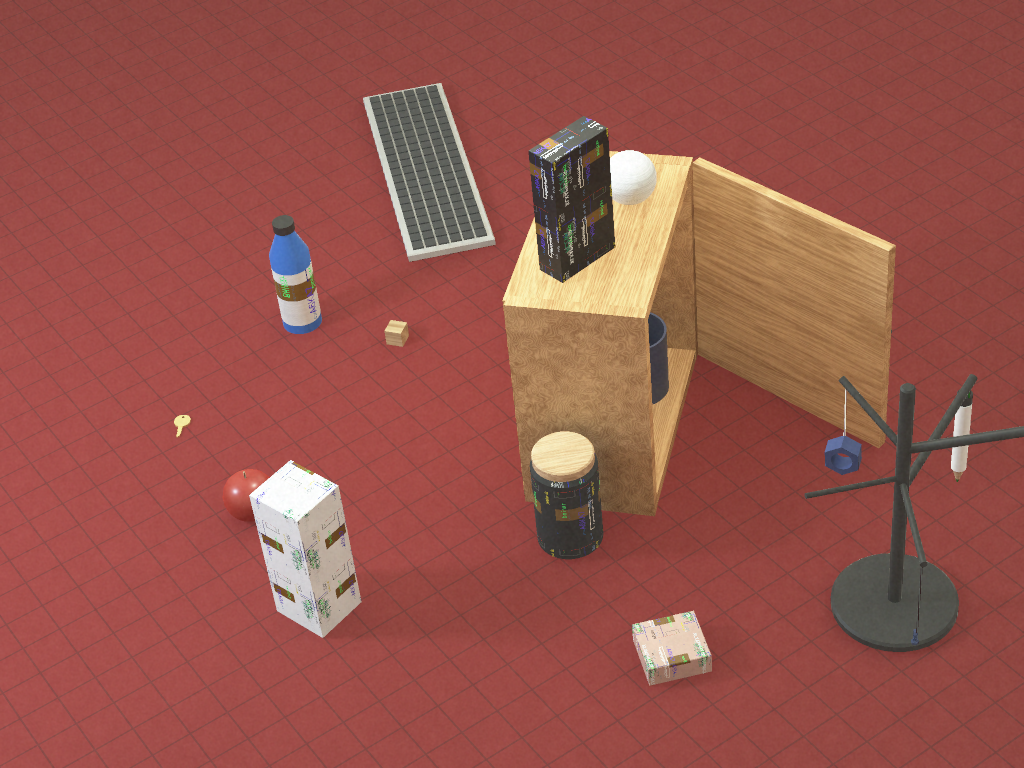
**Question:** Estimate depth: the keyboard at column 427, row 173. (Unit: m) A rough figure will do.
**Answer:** 3.1 metres, roughly.

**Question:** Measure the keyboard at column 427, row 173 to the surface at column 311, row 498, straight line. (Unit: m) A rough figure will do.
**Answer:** 0.9 metres

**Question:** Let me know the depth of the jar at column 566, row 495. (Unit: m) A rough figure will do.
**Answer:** About 2.4 metres from the camera.

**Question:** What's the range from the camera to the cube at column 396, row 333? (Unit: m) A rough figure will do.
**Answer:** Around 2.8 metres.

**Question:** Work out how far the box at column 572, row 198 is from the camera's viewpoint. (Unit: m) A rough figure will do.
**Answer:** It's 2.3 metres away.

